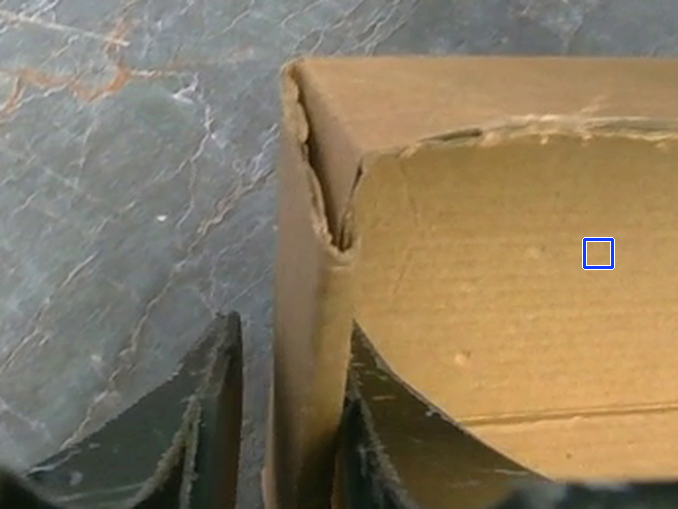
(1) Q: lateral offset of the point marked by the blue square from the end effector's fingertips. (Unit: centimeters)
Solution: right 6.7
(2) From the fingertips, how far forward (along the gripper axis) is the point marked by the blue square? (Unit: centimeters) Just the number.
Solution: 2.1
